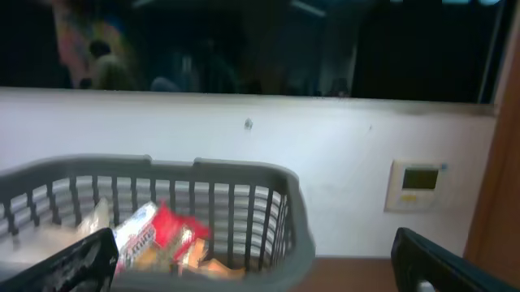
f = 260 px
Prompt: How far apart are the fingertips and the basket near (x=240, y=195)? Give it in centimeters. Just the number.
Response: 37.7

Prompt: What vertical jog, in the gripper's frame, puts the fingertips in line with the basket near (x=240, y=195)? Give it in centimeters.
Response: 20.4 down

